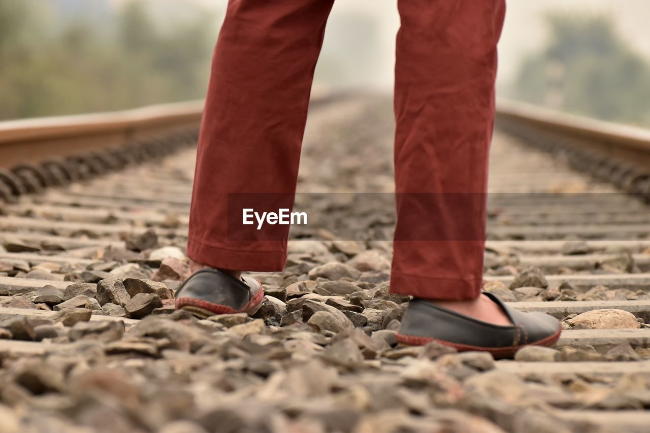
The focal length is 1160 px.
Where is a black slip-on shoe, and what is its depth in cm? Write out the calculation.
Pixel: (476, 331)
Edges: (401, 324), (558, 333)
Size in the image = sqrt((558 - 401)^2 + (333 - 324)^2) = 157 px
Real size: about 24.7 cm
Depth = focal length * real size / size in the image = 1160 * 24.7 / 157 = 182.5 cm
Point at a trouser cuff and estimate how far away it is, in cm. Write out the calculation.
Pixel: (236, 257)
Edges: (187, 252), (285, 264)
Size in the image = sqrt((285 - 187)^2 + (264 - 252)^2) = 99 px
Real size: about 16.2 cm
Depth = focal length * real size / size in the image = 1160 * 16.2 / 99 = 189.8 cm
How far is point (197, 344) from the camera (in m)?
1.74
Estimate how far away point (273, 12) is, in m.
1.87
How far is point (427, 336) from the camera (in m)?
1.80
